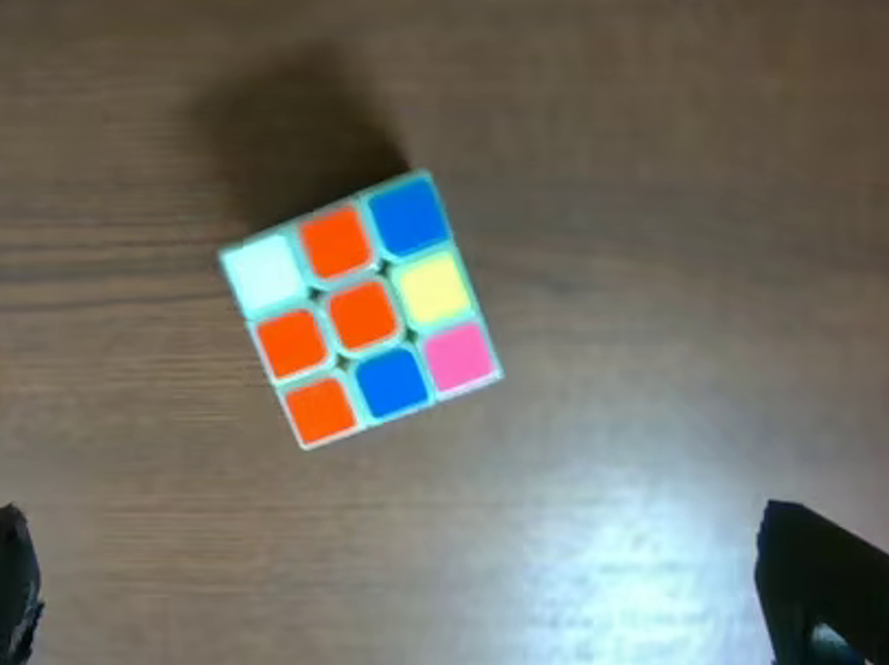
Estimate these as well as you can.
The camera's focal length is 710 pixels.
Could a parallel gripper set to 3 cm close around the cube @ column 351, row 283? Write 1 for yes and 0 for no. 0
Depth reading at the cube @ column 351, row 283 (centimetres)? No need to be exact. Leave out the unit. 18
